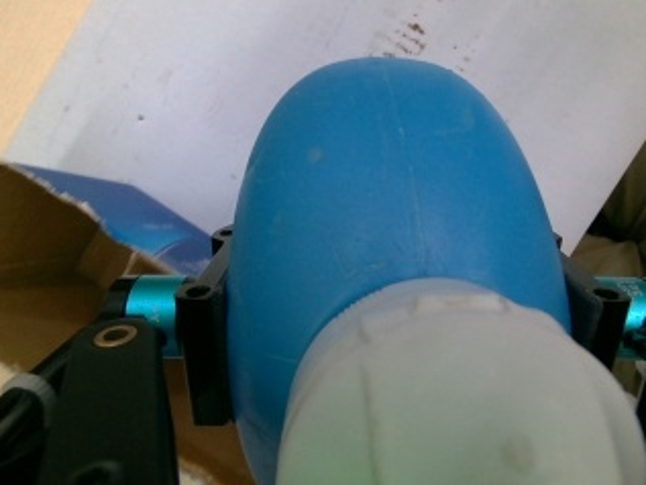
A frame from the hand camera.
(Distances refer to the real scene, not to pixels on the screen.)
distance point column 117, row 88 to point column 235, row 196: 146 millimetres
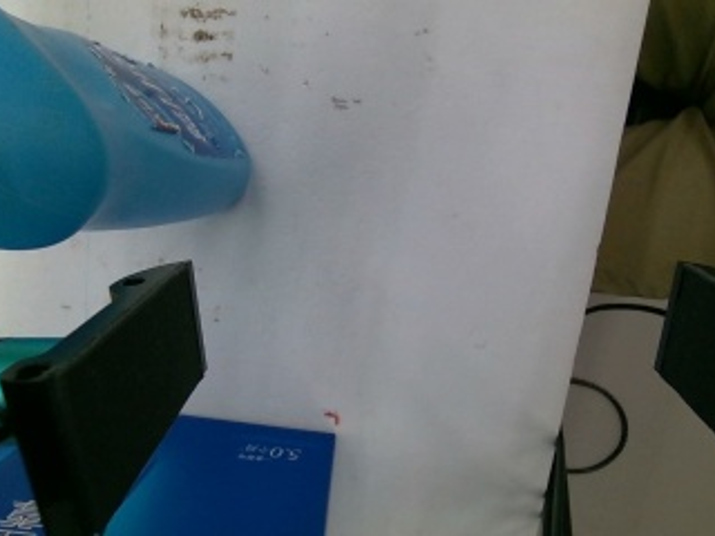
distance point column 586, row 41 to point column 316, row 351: 237 millimetres
